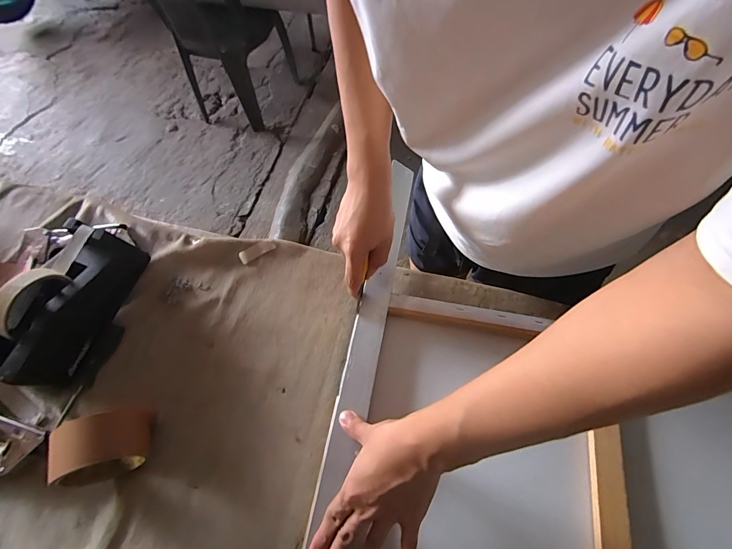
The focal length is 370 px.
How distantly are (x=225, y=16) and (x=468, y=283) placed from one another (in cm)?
147.6

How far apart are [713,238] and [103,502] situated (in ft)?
1.938

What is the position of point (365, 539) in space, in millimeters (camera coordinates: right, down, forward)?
(0, 262, 367)

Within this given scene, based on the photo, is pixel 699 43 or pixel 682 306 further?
pixel 682 306

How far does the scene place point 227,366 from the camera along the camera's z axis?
1.603ft

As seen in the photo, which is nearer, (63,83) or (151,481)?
(151,481)

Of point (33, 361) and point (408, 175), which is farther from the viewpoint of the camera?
point (408, 175)

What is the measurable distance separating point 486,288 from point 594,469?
0.239m

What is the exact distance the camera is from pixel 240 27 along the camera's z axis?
4.751ft

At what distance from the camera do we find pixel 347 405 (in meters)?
0.433

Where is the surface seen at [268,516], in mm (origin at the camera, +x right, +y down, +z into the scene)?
(-106, 264, 403)

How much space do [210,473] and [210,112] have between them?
1888 millimetres

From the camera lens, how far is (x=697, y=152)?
0.647ft

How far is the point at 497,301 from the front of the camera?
511 millimetres

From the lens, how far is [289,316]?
0.516 m

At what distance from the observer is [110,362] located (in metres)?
0.495

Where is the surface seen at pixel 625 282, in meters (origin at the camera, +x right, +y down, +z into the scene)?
(0.161, 0.005, 0.229)

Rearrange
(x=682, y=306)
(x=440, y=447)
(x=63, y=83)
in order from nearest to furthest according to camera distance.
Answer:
1. (x=682, y=306)
2. (x=440, y=447)
3. (x=63, y=83)

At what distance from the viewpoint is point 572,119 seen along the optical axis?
0.674 feet

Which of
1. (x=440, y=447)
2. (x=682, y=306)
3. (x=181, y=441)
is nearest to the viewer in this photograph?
(x=682, y=306)

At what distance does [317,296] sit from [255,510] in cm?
26.3

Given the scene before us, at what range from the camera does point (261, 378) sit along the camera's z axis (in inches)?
18.71

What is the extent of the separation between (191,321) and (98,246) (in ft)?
0.478
